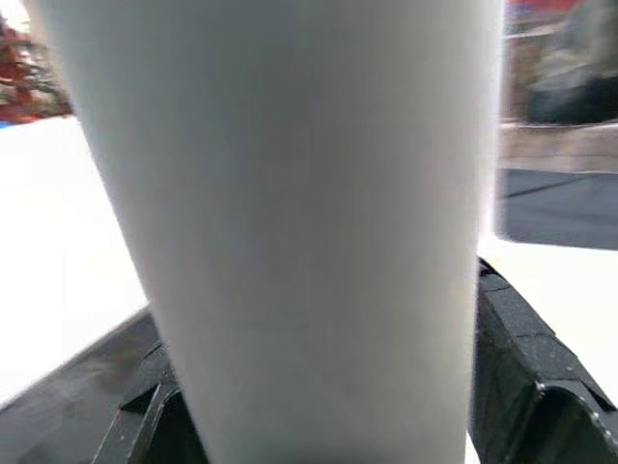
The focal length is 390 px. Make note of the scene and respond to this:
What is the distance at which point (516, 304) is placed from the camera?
0.227 feet

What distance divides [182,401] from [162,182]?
1.53 inches

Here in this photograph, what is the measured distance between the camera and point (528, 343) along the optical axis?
0.063m

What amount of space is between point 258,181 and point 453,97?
0.074 ft

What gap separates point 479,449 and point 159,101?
0.075 m

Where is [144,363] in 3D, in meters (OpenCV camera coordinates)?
(-0.030, 0.025, 0.069)

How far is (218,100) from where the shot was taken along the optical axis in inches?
1.55

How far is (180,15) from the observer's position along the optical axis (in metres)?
0.037

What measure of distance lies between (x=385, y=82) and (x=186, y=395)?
0.056 meters

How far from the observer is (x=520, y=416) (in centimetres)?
6.0

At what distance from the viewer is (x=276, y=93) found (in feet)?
0.126

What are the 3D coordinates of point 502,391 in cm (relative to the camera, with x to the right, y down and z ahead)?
(3.2, 2.7, 6.3)

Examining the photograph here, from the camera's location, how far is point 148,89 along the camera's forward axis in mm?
41

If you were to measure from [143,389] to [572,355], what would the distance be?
0.070 metres

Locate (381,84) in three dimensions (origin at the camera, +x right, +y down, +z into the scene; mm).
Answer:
(7, -14, 38)

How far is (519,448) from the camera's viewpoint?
0.061 metres

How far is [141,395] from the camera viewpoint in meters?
0.063
